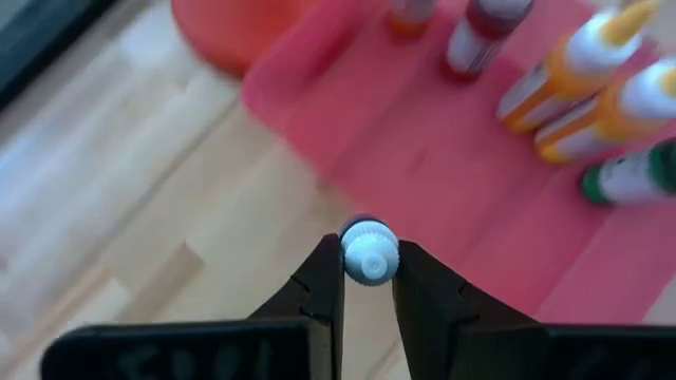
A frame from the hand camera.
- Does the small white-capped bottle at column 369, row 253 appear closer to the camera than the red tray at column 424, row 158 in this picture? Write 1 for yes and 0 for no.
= 1
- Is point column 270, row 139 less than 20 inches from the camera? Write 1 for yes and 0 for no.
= 1
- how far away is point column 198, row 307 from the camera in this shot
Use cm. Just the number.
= 25.7
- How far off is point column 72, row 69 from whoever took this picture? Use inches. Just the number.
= 11.6
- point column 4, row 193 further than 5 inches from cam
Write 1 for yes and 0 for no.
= 1
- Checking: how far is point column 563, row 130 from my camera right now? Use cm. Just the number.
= 22.3
